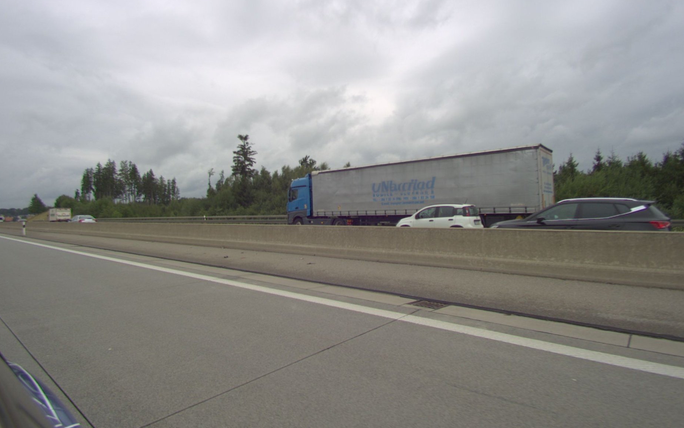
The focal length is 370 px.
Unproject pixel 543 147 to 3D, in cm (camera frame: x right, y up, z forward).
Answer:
(845, 270, 1562)

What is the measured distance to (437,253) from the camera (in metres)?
8.64

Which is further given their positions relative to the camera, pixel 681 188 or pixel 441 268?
pixel 681 188

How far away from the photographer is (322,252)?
35.9 feet

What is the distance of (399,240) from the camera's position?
9359mm

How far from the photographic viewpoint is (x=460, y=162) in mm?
18038

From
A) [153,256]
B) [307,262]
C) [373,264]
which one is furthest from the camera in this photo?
[153,256]

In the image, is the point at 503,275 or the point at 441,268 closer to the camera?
the point at 503,275

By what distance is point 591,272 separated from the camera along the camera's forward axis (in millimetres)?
6696

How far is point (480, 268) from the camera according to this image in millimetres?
7929

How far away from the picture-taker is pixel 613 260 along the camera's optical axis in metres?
6.54

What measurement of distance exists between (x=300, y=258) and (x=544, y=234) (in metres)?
6.53

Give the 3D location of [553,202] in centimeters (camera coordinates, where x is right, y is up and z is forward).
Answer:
(876, 45, 1545)

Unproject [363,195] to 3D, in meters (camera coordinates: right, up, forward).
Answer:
(1.24, 1.04, 21.76)

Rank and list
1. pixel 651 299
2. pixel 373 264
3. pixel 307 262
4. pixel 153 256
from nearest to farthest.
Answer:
pixel 651 299 → pixel 373 264 → pixel 307 262 → pixel 153 256

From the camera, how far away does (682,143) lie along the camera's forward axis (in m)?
42.4

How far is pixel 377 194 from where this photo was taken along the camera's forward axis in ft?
69.9

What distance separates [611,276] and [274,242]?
9158mm

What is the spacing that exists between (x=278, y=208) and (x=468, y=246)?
6375 centimetres

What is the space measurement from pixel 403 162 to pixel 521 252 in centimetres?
1295

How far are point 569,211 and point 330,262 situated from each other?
35.6ft

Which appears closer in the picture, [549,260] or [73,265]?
[549,260]

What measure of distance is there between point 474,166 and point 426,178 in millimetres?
2507
